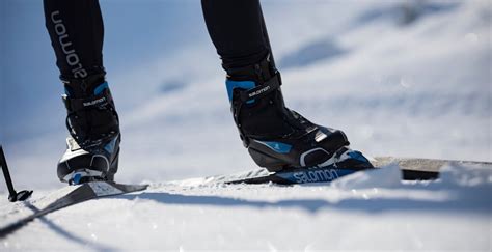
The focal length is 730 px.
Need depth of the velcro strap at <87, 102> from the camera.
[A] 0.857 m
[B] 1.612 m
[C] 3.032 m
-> B
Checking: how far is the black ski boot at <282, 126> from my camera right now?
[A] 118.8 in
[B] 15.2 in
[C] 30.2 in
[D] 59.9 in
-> D
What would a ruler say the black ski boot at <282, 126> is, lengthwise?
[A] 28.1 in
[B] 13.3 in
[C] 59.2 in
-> B
